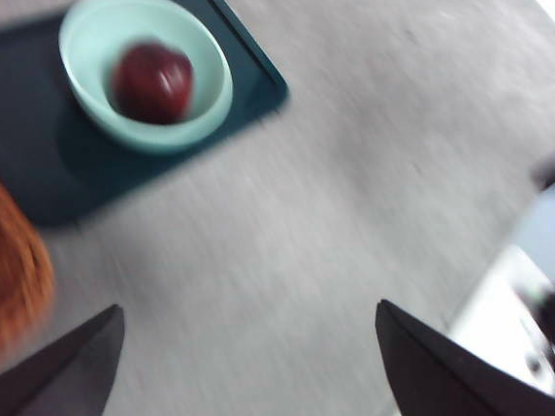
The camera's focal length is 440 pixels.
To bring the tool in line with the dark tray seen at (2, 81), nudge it left.
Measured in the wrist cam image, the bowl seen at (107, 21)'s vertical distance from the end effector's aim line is 9 centimeters up.
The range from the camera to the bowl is 34 centimeters.
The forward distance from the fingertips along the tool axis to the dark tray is 24 centimeters.
